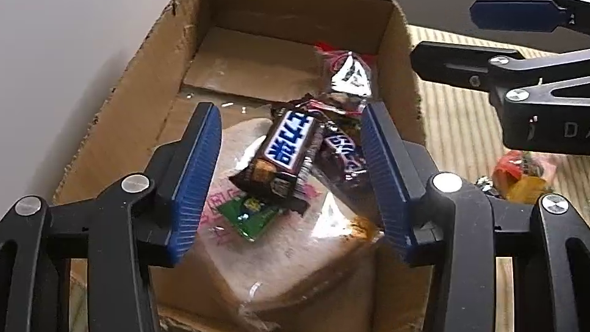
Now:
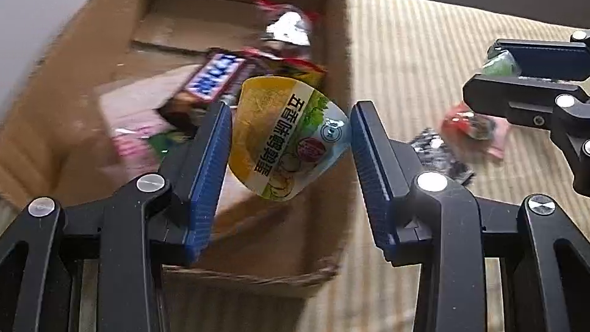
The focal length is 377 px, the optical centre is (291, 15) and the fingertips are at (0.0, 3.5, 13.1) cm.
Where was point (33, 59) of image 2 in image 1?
[79, 114]
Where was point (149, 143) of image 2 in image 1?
[220, 212]
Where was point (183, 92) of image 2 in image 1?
[261, 160]
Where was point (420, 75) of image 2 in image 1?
[474, 120]
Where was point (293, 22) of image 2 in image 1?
[354, 70]
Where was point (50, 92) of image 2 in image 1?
[104, 153]
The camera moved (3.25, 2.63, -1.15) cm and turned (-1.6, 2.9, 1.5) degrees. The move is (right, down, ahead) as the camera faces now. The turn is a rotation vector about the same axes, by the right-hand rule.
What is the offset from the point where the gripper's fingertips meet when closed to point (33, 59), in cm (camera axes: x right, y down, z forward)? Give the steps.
Match in image 1: (79, 114)
Lens distortion: too large to triangulate
Estimated depth ≈ 22.5 cm
Right of the camera ≈ -18.7 cm
Down from the camera ≈ 3.2 cm
From the fingertips = (right, down, depth) - fingertips = (-18.7, 3.2, 22.5) - (0.0, 3.5, 13.1) = (-18.7, -0.3, 9.4) cm
Would the fingertips close on that exact spot? no
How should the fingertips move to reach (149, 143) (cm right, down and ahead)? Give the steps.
Match in image 1: (220, 212)
Lens distortion: too large to triangulate
Estimated depth ≈ 17.4 cm
Right of the camera ≈ -7.2 cm
Down from the camera ≈ 6.5 cm
From the fingertips = (right, down, depth) - fingertips = (-7.2, 6.5, 17.4) - (0.0, 3.5, 13.1) = (-7.2, 3.0, 4.3) cm
Would the fingertips close on that exact spot? no
